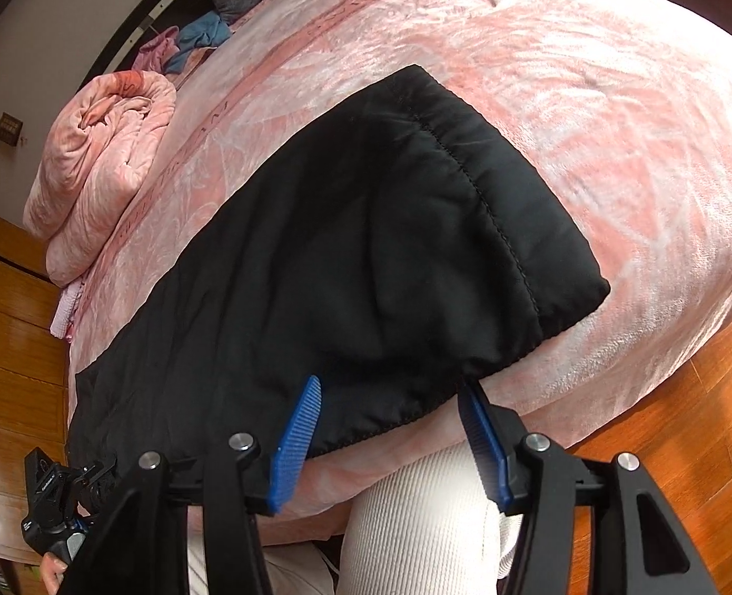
**So how far away from us is the spot at pixel 401,393 in this picture?
[a] 14.4 inches
[b] 4.7 inches
[c] 2.7 inches
[d] 8.2 inches**
b

**Now find how far the spot at pixel 136,306 is from the spot at pixel 401,393.
[a] 7.0 inches
[b] 10.7 inches
[c] 16.3 inches**
c

**What depth would a depth sensor at the camera report for the spot at pixel 213,418?
[a] 7.1 inches
[b] 12.0 inches**
a

**From the camera, how far is the spot at pixel 367,55?
[a] 10.2 inches
[b] 48.7 inches
[c] 22.3 inches
[d] 4.7 inches**
a

